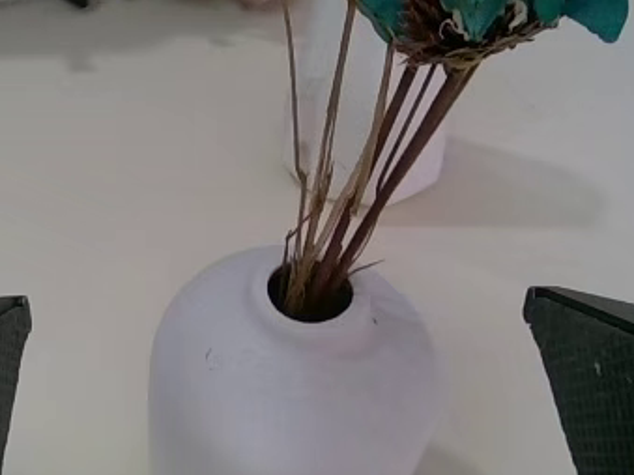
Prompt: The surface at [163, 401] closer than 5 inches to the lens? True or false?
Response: False

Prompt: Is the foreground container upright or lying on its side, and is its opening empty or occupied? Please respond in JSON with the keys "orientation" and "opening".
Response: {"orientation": "upright", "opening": "occupied"}

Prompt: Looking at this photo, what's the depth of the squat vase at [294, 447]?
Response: About 6 inches

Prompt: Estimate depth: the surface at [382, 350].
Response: About 6 inches

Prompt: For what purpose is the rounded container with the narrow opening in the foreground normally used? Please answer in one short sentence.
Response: It is normally used to hold and display flowers or stems.

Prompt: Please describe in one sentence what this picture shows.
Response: The picture shows a white vase holding dried brown stems and a teal flower on a pale surface, with a white object behind it and dark gripper fingers at the left and right edges.

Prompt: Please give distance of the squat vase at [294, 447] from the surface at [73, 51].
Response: About 12 inches

